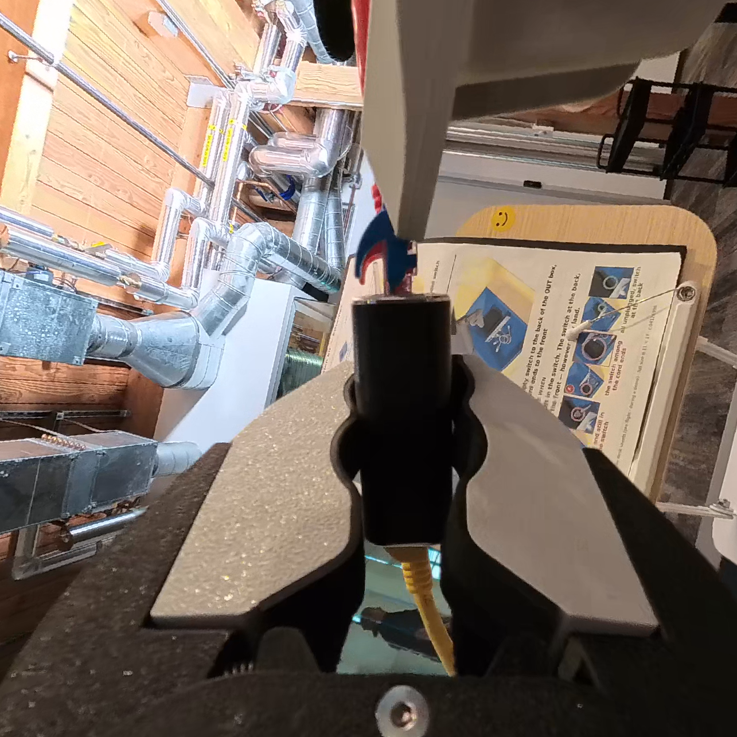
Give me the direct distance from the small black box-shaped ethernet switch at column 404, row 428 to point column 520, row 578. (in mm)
around 43 mm
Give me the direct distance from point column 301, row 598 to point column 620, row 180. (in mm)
around 4564 mm
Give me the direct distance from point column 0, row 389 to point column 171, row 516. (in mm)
around 3103 mm
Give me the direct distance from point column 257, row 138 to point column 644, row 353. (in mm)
around 3991 mm
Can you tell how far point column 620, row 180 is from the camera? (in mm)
around 3766 mm
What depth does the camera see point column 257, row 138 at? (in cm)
around 378.6 cm
